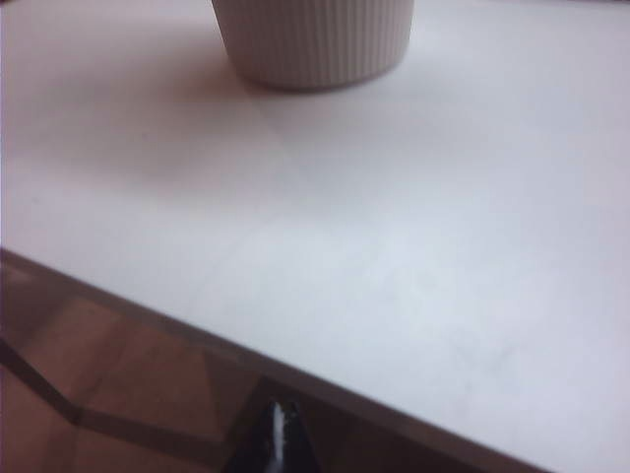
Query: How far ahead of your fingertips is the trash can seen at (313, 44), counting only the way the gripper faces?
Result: Around 13.9 in.
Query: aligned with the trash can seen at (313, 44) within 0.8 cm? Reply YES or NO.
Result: NO.
